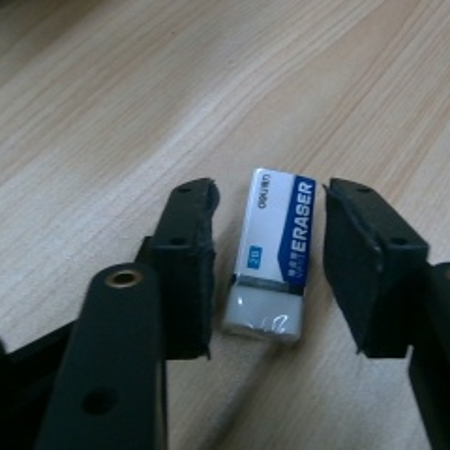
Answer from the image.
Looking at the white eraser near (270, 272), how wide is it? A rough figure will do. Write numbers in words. two centimetres
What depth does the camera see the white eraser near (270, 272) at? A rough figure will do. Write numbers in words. ten centimetres
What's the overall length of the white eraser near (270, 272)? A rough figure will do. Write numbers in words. four centimetres
